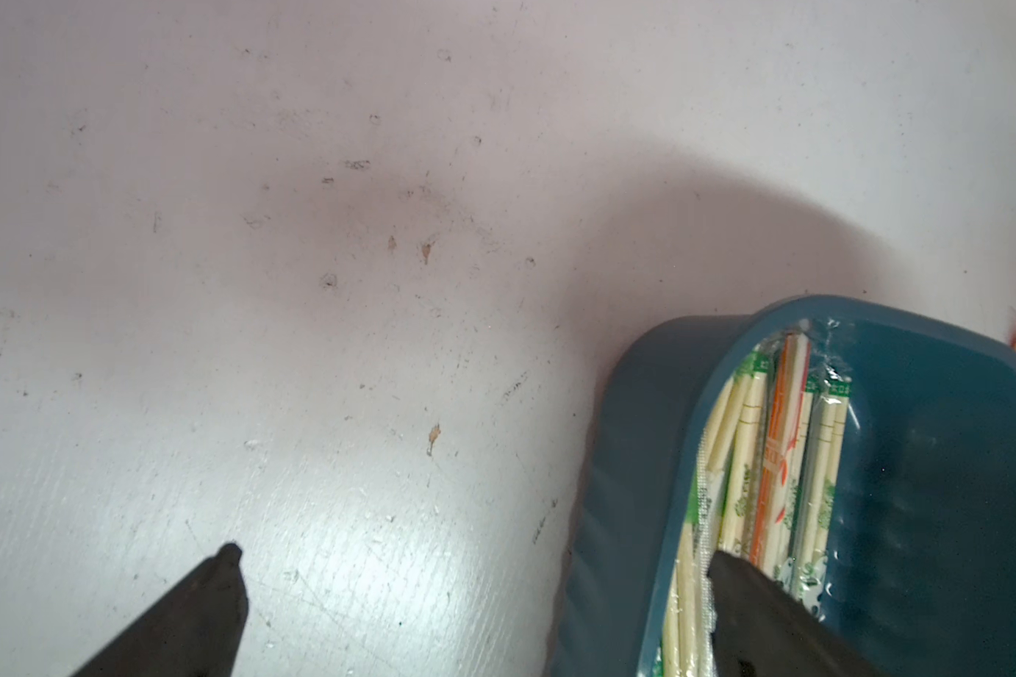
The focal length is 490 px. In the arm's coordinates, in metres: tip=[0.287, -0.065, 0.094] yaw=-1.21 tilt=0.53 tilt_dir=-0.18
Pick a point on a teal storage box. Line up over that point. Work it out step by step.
Teal storage box: at (950, 466)
Where the gripper would land: (400, 457)
Error right in the image ≈ 0.229 m
Error up in the image ≈ -0.015 m
Image right, in the arm's axes = (cos(yaw), sin(yaw)) = (cos(-1.21), sin(-1.21)) = (0.353, -0.936)
Image up, in the arm's axes = (-sin(yaw), cos(yaw)) = (0.936, 0.353)
Move = error right · image right + error up · image up = 0.229 · (0.353, -0.936) + (-0.015) · (0.936, 0.353) = (0.067, -0.220) m
Goal = tip + move = (0.287, -0.065) + (0.067, -0.220) = (0.354, -0.285) m
Distance to move = √(0.067² + (-0.220)²) = 0.230 m
Lined up before moving (within 0.02 m)? 0.230 ≥ 0.02, so no
